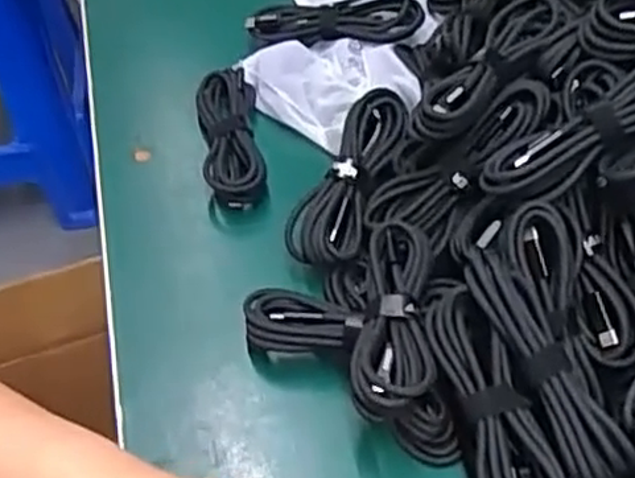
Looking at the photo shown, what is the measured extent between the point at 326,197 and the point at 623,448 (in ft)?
0.641

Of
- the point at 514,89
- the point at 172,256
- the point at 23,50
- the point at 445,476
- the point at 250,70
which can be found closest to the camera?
the point at 445,476

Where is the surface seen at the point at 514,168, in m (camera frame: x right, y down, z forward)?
(0.091, -0.033, 0.379)

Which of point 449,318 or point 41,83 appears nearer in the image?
point 449,318

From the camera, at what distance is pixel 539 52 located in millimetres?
435

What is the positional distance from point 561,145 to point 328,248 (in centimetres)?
12.8

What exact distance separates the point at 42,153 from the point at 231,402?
1.064m

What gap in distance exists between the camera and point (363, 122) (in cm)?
46.9

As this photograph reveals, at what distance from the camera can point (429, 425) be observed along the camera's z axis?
37.0 cm

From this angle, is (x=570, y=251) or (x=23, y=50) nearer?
(x=570, y=251)

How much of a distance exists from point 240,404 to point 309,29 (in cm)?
26.4

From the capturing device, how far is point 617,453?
1.084ft

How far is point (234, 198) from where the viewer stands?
0.468 meters

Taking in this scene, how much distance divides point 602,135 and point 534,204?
44 mm

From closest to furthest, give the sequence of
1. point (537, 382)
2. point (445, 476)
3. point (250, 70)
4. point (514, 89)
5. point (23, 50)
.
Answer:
point (537, 382) < point (445, 476) < point (514, 89) < point (250, 70) < point (23, 50)

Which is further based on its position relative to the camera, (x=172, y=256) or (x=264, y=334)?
(x=172, y=256)

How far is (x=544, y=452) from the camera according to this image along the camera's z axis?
1.117 ft

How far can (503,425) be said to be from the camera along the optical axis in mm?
345

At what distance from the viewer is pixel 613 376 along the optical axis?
14.72 inches

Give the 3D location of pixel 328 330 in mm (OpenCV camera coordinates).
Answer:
(5, 45, 395)

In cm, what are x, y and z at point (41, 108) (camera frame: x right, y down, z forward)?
(-44.2, -20.8, 130.6)

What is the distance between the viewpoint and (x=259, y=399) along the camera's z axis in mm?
412

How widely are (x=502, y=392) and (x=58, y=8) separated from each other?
107.3 centimetres
